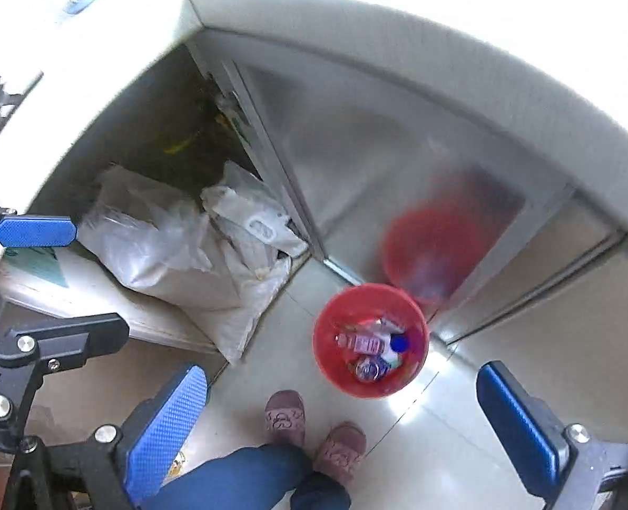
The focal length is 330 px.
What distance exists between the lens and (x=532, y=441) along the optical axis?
57 millimetres

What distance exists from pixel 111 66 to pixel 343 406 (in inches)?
32.46

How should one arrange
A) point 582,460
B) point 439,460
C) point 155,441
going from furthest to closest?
point 439,460 → point 155,441 → point 582,460

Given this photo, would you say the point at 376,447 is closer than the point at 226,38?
No

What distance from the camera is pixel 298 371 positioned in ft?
2.643

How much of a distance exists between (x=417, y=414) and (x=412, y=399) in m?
0.045

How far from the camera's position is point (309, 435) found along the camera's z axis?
747mm

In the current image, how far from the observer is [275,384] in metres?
0.804

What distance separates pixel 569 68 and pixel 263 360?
2.860 feet

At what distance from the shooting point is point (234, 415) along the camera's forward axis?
2.606 feet

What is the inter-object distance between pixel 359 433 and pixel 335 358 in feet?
0.790

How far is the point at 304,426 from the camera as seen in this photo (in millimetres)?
746

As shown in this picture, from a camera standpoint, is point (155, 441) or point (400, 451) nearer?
point (155, 441)

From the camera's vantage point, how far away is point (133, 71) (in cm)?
19.2

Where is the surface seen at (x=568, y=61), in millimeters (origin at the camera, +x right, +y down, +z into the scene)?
(98, -81, 79)

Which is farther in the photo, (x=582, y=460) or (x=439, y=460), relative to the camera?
(x=439, y=460)

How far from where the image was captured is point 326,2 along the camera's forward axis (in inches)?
4.30

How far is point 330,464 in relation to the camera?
64.8 cm

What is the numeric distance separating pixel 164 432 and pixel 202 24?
24.5cm

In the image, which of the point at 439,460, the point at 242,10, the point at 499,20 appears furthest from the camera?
the point at 439,460

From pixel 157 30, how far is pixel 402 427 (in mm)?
891

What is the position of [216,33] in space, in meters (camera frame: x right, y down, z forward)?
(-0.073, -0.156, 0.178)

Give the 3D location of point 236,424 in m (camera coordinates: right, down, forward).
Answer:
(-0.227, 0.471, 0.783)
